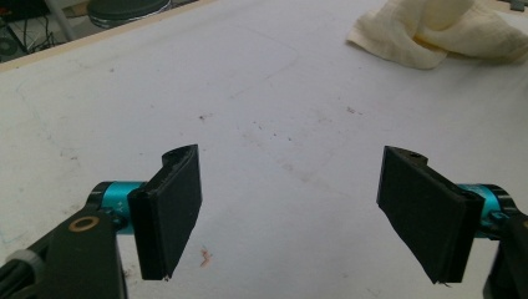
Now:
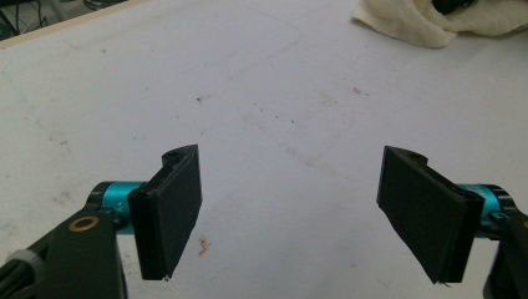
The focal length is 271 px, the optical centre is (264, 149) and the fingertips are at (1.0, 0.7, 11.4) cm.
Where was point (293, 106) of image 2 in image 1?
[290, 125]
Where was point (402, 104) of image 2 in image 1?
[394, 122]
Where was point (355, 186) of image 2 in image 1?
[348, 201]
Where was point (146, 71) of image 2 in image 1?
[152, 90]
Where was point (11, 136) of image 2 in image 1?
[25, 151]
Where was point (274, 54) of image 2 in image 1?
[273, 74]
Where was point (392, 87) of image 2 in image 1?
[384, 107]
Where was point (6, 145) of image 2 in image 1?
[20, 159]
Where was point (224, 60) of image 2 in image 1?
[226, 80]
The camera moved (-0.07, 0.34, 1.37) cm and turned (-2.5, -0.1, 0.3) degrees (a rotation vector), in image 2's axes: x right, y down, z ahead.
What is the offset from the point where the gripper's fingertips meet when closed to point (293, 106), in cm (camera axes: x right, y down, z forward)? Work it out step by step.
Same point in image 1: (290, 125)
Lens distortion: small
Corrected for the turn = (290, 125) rotated by (2.5, 0.1, -0.3) degrees = (290, 113)
Disparity in y = 113 - 106 = 7 px, too small to triangulate
Estimated depth ≈ 24.2 cm
Right of the camera = (x - centre x) · depth / focal length = (293 - 264) · 24.2 / 271 = 2.6 cm
Down from the camera = (y - centre y) · depth / focal length = (106 - 149) · 24.2 / 271 = -3.8 cm
From the fingertips = (right, down, depth) - fingertips = (2.6, -3.8, 24.2) - (1.0, 0.7, 11.4) = (1.6, -4.5, 12.8) cm
Is that point where the fingertips would close? no
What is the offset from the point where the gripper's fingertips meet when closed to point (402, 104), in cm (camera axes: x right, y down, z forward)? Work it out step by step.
Same point in image 1: (394, 122)
Lens distortion: small
Corrected for the turn = (394, 122) rotated by (2.5, 0.1, -0.3) degrees = (395, 109)
Disparity in x = 395 - 402 = -7 px, too small to triangulate
Estimated depth ≈ 24.2 cm
Right of the camera ≈ 12.5 cm
Down from the camera ≈ -4.1 cm
From the fingertips = (right, down, depth) - fingertips = (12.5, -4.1, 24.2) - (1.0, 0.7, 11.4) = (11.5, -4.8, 12.8) cm
Is that point where the fingertips would close? no
